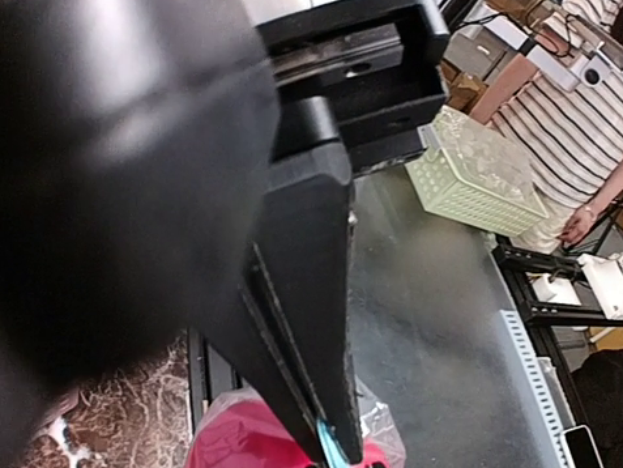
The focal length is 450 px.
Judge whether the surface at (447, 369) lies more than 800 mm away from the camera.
nope
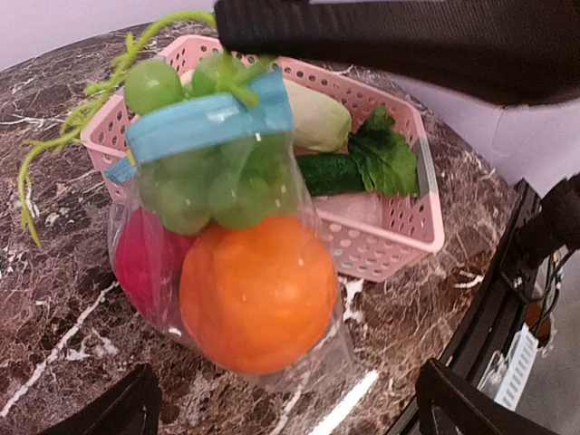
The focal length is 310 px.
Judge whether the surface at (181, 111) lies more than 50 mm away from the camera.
yep
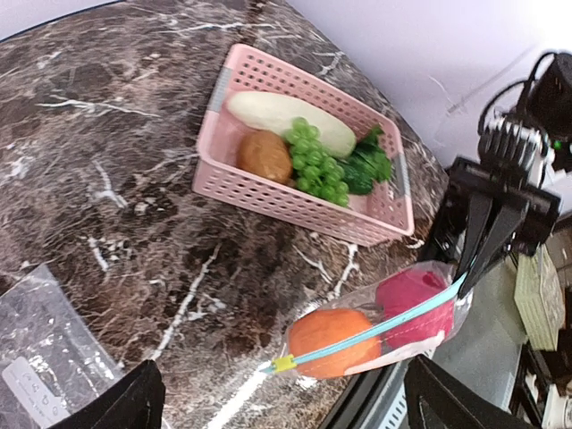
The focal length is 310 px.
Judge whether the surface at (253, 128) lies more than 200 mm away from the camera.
yep
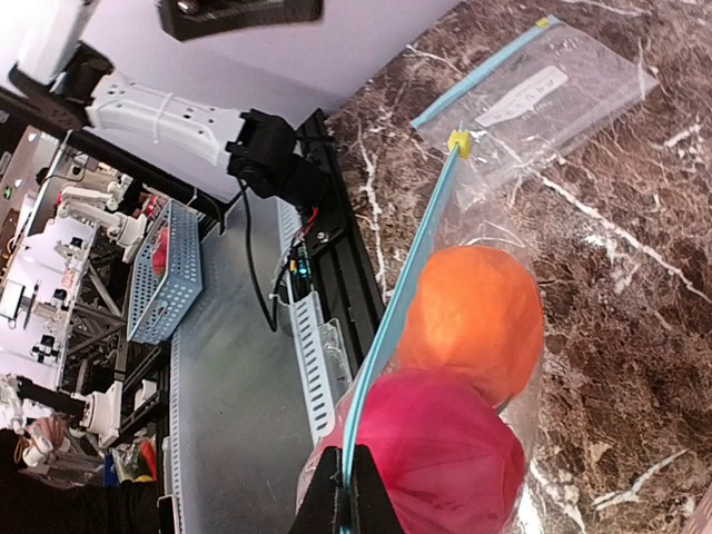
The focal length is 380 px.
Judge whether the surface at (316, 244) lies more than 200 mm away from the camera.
yep
